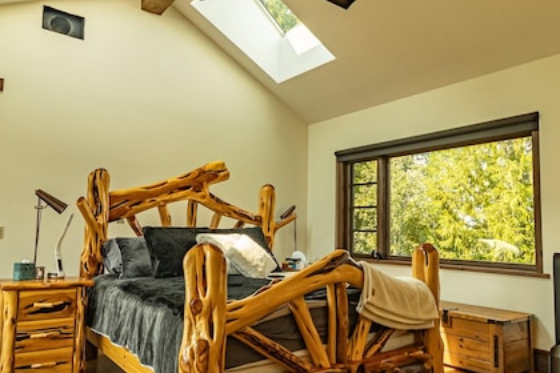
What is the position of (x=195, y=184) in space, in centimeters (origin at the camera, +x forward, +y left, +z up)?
(430, 84, 2)

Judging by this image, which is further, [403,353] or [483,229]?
[483,229]

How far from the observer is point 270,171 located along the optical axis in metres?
5.58

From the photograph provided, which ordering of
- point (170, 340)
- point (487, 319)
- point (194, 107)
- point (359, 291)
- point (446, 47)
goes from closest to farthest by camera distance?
point (170, 340), point (359, 291), point (487, 319), point (446, 47), point (194, 107)

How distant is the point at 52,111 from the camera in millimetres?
4068

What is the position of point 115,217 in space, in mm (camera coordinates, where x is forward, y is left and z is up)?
(3734, 1429, -275)

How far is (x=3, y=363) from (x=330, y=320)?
2.17 m

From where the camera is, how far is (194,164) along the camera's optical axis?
194 inches

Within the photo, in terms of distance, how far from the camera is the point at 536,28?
3.58m

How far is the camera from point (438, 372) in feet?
9.74

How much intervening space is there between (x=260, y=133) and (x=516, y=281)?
326 cm

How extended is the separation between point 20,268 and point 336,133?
387 cm

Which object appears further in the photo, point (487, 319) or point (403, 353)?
point (487, 319)

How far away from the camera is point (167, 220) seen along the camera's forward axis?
14.2 ft

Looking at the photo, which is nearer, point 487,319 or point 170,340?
point 170,340

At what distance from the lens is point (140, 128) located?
4.59 m

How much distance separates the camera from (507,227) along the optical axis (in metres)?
4.04

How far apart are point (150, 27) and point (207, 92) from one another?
36.0 inches

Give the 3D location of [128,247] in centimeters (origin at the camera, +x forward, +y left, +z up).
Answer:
(359, 127, -51)

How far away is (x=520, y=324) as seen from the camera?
353 centimetres

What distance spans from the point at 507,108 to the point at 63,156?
4.12 metres

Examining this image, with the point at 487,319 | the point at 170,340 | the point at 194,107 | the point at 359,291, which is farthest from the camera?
the point at 194,107

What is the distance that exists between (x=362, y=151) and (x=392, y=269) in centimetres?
144
